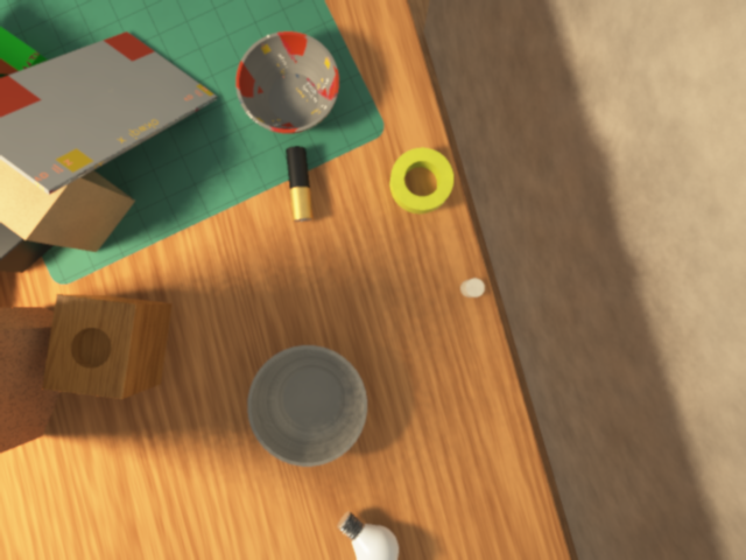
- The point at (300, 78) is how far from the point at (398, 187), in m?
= 0.139
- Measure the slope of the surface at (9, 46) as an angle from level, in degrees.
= 0
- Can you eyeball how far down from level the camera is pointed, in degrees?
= 87
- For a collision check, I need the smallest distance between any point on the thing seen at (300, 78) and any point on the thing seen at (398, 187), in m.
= 0.071
